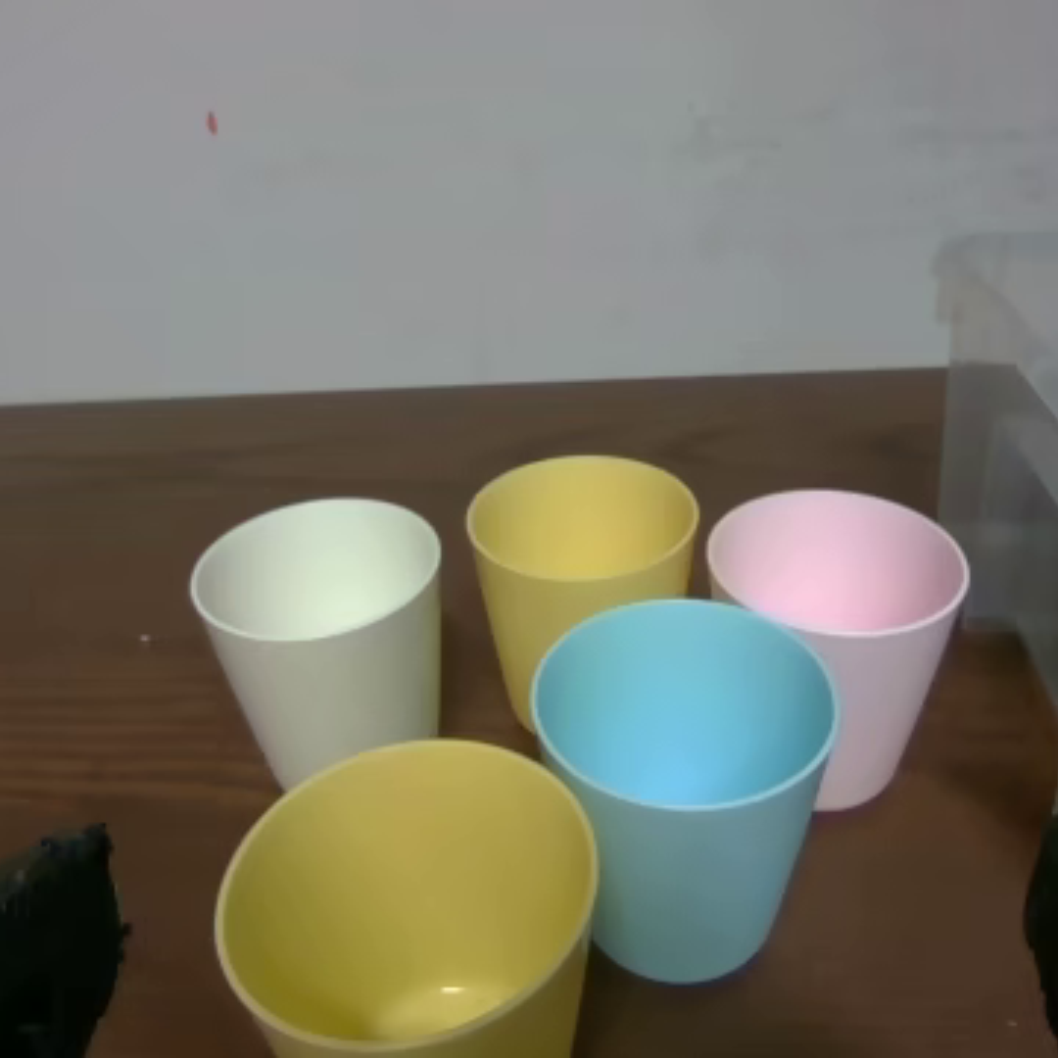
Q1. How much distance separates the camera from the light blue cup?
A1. The camera is 0.279 meters from the light blue cup.

